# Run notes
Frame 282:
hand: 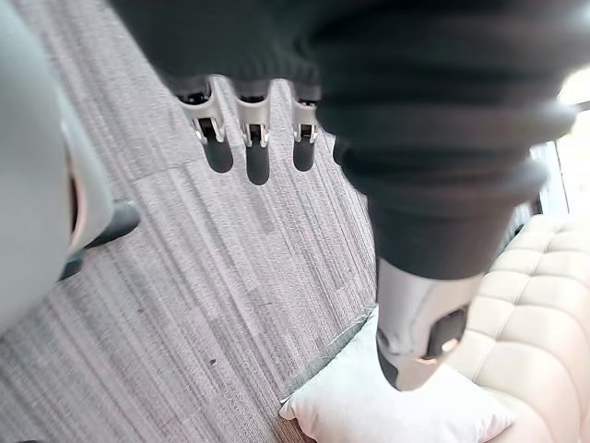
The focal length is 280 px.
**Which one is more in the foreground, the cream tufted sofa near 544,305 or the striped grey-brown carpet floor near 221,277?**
The striped grey-brown carpet floor is in front.

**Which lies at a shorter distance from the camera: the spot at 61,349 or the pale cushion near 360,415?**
The spot at 61,349 is in front.

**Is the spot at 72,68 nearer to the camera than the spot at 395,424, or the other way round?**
The spot at 72,68, it seems.

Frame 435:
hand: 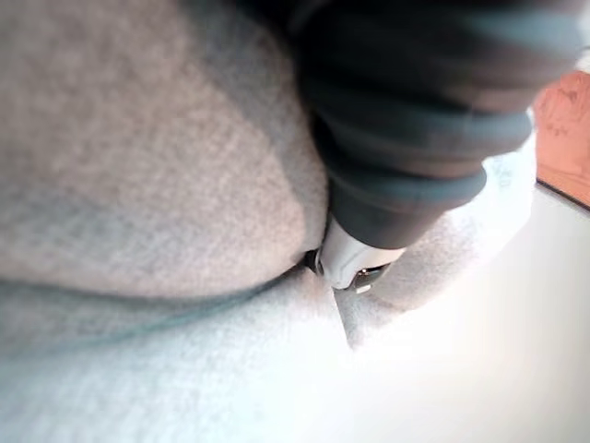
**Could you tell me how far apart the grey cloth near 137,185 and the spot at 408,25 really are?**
5.5 cm or so.

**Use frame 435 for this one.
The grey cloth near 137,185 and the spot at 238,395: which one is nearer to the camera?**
Looks like the grey cloth near 137,185.

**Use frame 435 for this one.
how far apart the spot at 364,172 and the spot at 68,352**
Looks like 7.3 cm.

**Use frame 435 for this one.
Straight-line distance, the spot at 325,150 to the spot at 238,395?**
roughly 7.3 cm

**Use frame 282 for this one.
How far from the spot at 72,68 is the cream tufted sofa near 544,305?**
Approximately 136.2 cm.

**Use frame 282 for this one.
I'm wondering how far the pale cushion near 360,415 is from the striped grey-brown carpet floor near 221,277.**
Looks like 41.8 cm.

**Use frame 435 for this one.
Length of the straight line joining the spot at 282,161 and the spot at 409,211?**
approx 3.4 cm

